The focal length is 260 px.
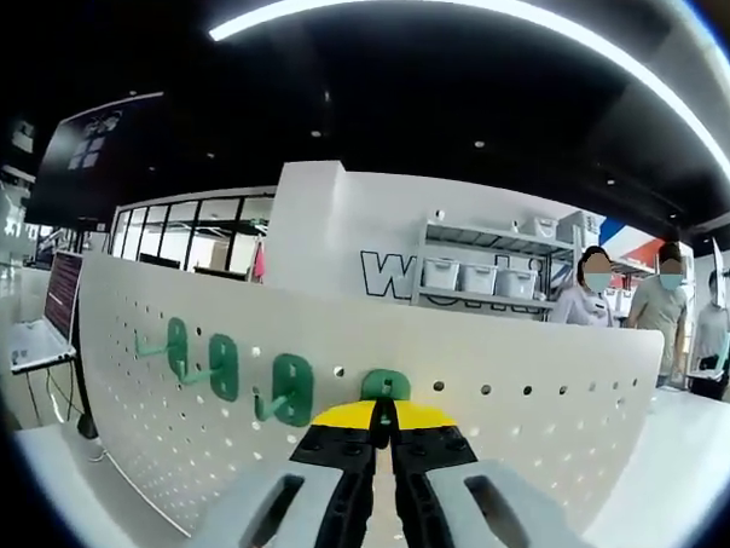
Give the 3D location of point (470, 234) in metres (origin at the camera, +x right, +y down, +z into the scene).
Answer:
(0.953, -0.367, 2.162)

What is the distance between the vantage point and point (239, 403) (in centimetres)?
13.4

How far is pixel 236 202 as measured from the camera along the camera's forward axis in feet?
11.988

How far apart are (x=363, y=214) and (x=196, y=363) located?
272.8cm

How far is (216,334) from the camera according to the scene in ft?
0.461

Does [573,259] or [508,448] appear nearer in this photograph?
[508,448]

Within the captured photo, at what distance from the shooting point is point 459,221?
2564 millimetres

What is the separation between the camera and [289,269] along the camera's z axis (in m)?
2.564

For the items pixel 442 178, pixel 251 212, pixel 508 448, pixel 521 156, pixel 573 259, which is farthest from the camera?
pixel 251 212

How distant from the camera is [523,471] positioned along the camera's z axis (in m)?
0.100

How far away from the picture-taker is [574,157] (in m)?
1.807

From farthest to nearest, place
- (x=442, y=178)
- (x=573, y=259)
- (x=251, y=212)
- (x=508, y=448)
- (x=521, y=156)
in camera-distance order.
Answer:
(x=251, y=212), (x=442, y=178), (x=521, y=156), (x=573, y=259), (x=508, y=448)

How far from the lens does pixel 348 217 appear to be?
2.802 m

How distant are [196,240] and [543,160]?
5163 mm

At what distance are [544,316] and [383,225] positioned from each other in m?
2.005

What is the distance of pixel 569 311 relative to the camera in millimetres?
988

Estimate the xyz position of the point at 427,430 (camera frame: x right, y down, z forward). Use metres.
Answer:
(0.021, 0.055, 0.076)

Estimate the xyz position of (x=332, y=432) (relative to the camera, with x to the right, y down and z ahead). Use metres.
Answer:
(-0.012, 0.054, 0.075)

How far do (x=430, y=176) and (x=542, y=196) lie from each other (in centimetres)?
143.8

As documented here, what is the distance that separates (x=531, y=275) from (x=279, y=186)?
276.1 cm

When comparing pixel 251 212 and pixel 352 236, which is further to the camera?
pixel 251 212

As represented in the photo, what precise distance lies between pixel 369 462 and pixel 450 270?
6.616 ft

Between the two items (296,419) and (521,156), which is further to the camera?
(521,156)
